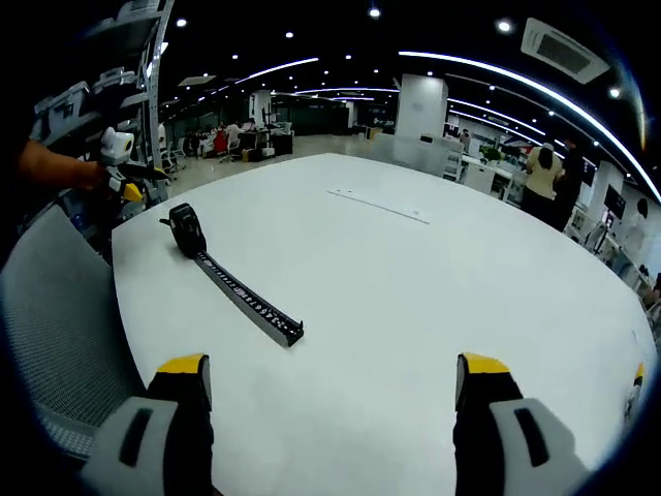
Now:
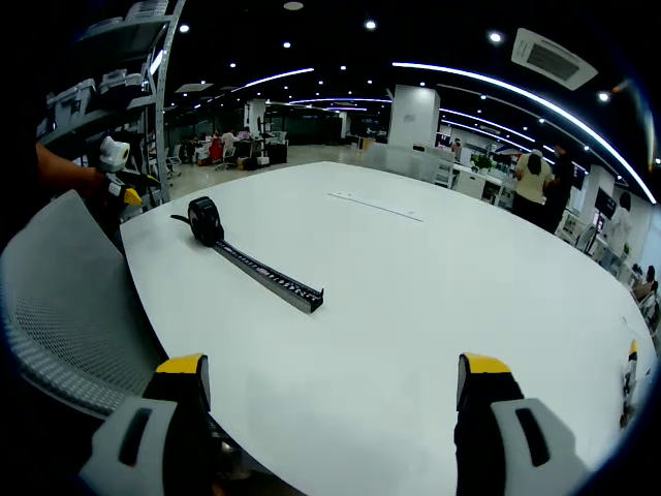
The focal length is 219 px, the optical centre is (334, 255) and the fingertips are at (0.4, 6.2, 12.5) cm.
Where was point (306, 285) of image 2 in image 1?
[284, 314]
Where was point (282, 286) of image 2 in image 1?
[258, 313]
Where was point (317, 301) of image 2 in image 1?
[295, 335]
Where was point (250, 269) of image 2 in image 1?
[228, 288]
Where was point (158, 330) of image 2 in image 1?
[137, 359]
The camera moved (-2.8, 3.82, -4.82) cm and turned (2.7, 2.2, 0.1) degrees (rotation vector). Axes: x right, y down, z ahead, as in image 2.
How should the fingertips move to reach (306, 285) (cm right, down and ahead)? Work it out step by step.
In image 1: (284, 314)
Lens distortion: small
Corrected for the turn = (284, 314) rotated by (-2.7, -2.2, -0.1) degrees = (274, 326)
Parallax in y = 326 - 285 = 41 px
Pixels from centre = 326 - 255 = 71 px
Depth = (focal length · move down - pixels from centre · move ahead) / parallax = (219 · 3.82 - 71 · (-4.82)) / 41 = (836.58 - (-342.22)) / 41 = 1178.8 / 41 = 28.8 cm
Right of the camera = (x - centre x) · depth / focal length = (306 - 334) · 28.8 / 219 = -3.7 cm
Down from the camera = (y - centre y) · depth / focal length = (285 - 255) · 28.8 / 219 = 3.9 cm
From the fingertips = (right, down, depth) - fingertips = (-3.7, 3.9, 28.8) - (0.4, 6.2, 12.5) = (-4.1, -2.3, 16.3) cm
Between the fingers? no
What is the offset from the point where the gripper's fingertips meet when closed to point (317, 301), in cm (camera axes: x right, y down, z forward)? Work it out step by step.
In image 1: (295, 335)
Lens distortion: small
Corrected for the turn = (295, 335) rotated by (-2.7, -2.2, -0.1) degrees = (286, 348)
Parallax in y = 348 - 301 = 47 px
Pixels from centre = 348 - 255 = 93 px
Depth = (focal length · move down - pixels from centre · move ahead) / parallax = (219 · 3.82 - 93 · (-4.82)) / 47 = (836.58 - (-448.26)) / 47 = 1284.84 / 47 = 27.3 cm
Right of the camera = (x - centre x) · depth / focal length = (317 - 334) · 27.3 / 219 = -2.1 cm
Down from the camera = (y - centre y) · depth / focal length = (301 - 255) · 27.3 / 219 = 5.7 cm
From the fingertips = (right, down, depth) - fingertips = (-2.1, 5.7, 27.3) - (0.4, 6.2, 12.5) = (-2.5, -0.5, 14.8) cm
Between the fingers? no
